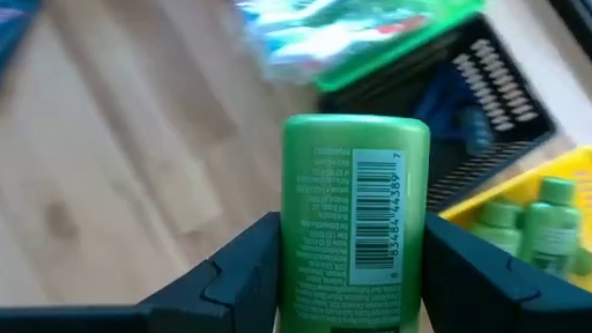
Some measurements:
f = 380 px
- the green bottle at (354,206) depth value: 7.9 cm
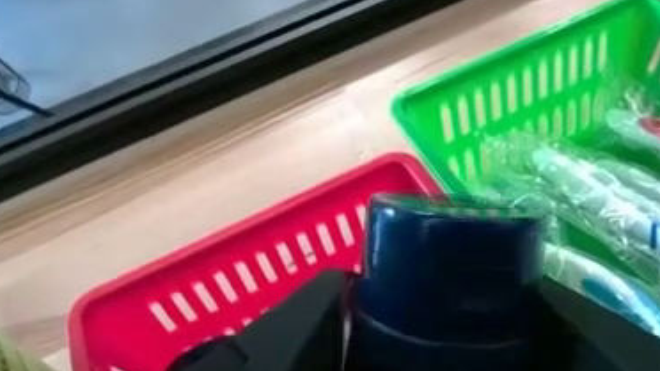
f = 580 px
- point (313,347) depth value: 7.8 cm
